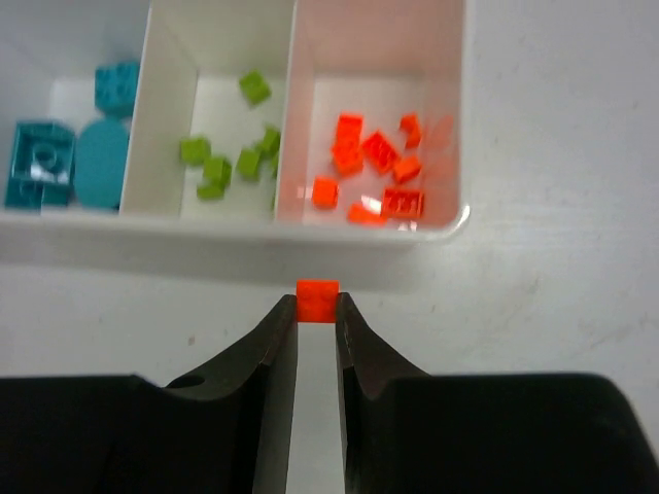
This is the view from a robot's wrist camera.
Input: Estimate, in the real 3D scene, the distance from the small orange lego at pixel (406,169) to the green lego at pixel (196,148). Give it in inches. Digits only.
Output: 5.4
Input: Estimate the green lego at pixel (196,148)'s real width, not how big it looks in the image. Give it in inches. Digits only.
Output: 0.8
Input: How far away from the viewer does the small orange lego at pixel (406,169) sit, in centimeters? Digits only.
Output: 24.8
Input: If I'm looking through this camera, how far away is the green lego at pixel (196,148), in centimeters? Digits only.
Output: 27.0
